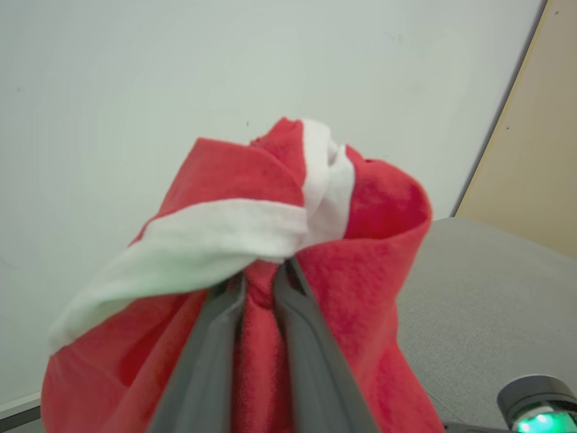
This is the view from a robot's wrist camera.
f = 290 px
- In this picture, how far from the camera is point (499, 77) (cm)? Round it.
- ~135 centimeters.
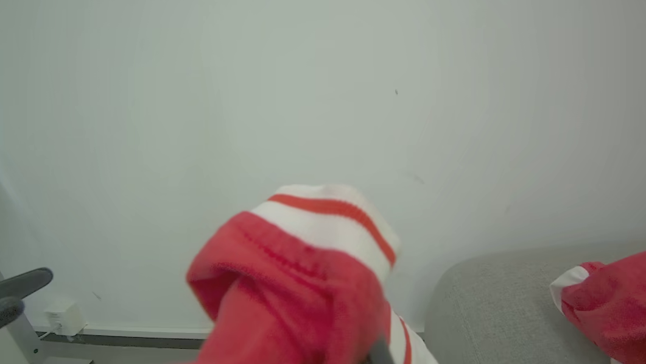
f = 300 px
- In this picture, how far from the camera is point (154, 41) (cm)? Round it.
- ~57 centimeters.
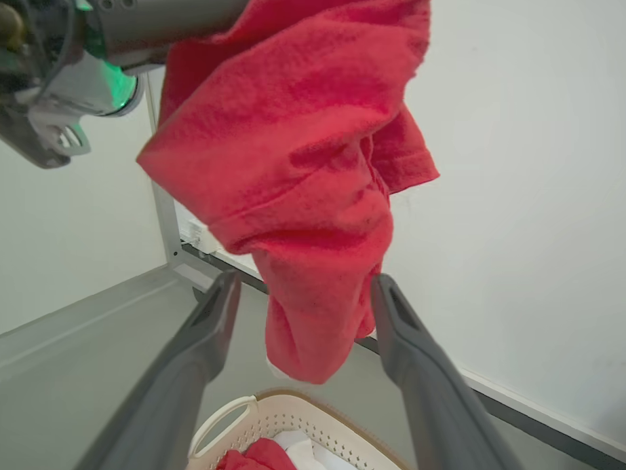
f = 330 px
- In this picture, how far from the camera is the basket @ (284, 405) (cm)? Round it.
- ~49 centimeters.
